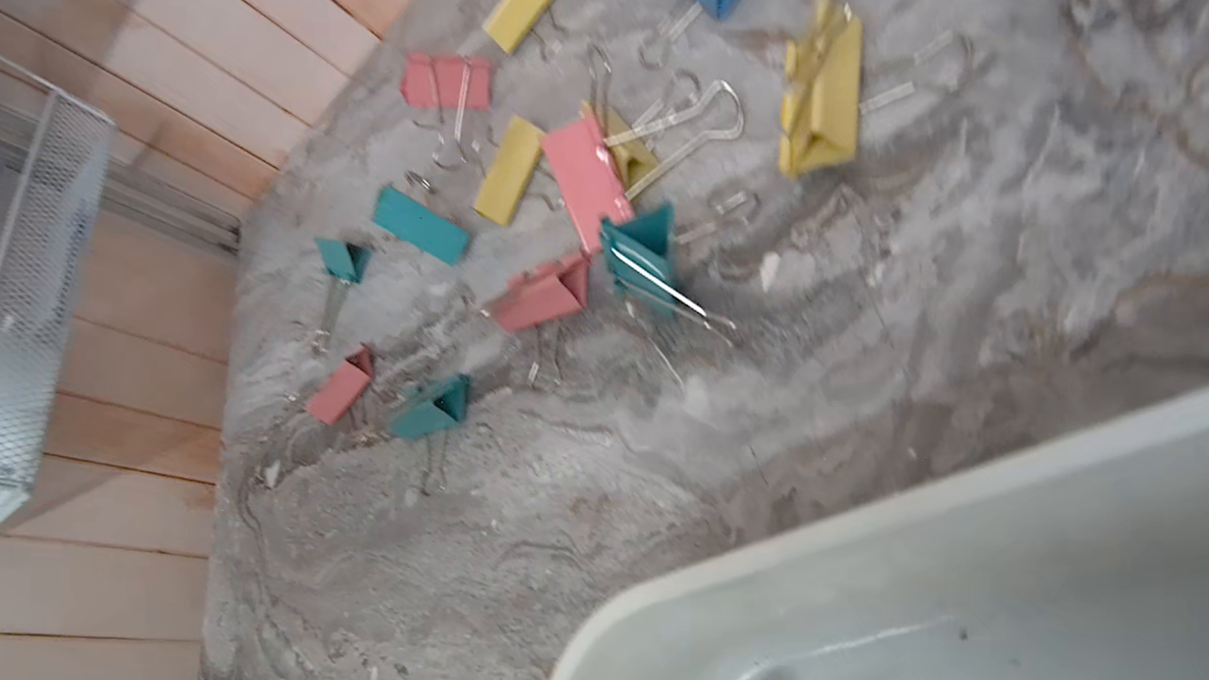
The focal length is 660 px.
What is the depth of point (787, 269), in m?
0.238
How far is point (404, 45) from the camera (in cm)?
52.3
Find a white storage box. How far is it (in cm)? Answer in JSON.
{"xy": [1182, 641], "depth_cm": 14.5}
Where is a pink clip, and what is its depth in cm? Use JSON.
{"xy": [351, 378], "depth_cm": 43.1}
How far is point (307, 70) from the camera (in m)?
0.619
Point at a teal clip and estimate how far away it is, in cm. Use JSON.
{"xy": [403, 215], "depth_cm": 38.0}
